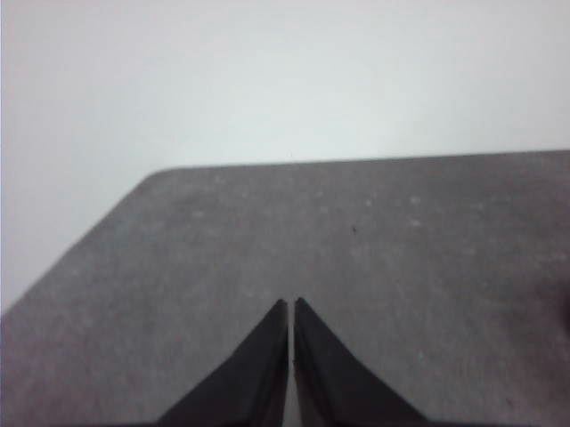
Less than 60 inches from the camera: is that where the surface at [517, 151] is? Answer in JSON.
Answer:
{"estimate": true}
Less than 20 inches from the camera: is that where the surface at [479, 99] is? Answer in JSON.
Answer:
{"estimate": false}
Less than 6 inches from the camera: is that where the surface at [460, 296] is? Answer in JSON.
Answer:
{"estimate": false}
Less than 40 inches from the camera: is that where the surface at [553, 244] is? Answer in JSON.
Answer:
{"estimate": true}
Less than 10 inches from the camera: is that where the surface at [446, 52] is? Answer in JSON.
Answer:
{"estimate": false}
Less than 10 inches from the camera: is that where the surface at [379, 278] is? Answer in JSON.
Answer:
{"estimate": false}
